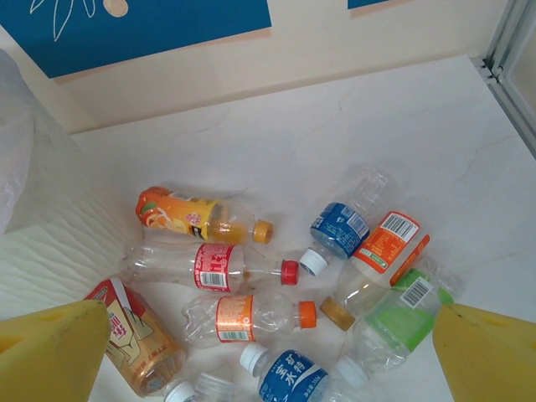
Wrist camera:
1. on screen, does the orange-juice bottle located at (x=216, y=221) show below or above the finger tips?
Above.
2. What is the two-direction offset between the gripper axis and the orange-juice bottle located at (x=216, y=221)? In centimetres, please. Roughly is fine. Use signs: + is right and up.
-7, -15
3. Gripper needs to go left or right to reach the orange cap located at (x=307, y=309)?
right
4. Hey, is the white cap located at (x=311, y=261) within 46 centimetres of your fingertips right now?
Yes.
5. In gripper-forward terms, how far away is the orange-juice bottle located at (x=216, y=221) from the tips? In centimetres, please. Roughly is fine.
32
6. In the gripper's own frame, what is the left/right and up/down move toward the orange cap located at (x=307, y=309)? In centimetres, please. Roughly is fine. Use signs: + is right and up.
4, -21
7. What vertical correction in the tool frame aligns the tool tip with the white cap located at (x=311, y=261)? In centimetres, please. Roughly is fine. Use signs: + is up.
-17
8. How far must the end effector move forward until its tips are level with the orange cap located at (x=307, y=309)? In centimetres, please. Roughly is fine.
21
